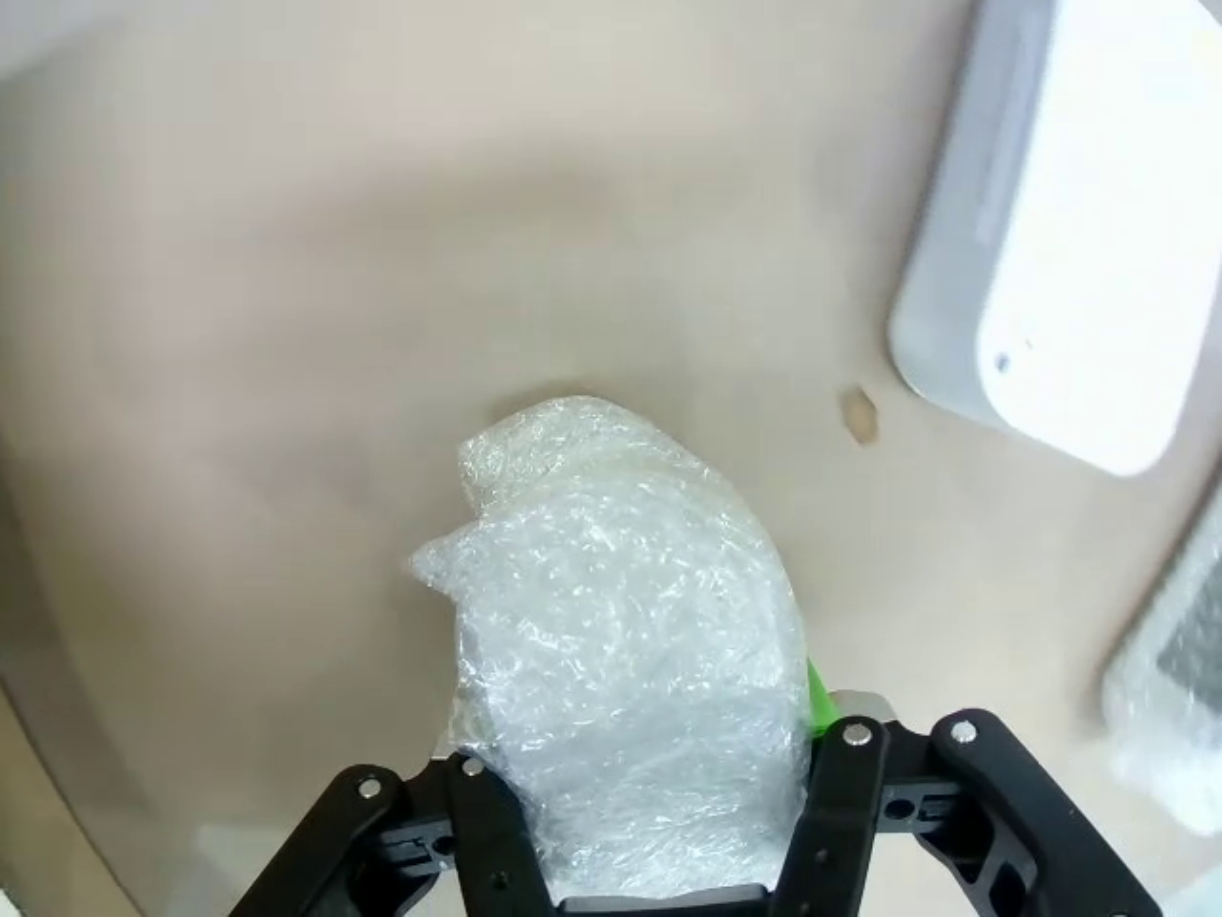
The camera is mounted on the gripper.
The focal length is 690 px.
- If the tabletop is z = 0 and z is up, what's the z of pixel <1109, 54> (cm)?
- roughly 4.7 centimetres
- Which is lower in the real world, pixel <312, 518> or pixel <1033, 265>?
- pixel <312, 518>
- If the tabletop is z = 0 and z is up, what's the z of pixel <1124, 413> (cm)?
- roughly 4.7 centimetres
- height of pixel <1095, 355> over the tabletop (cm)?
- roughly 4.7 centimetres
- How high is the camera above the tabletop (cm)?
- roughly 17.2 centimetres
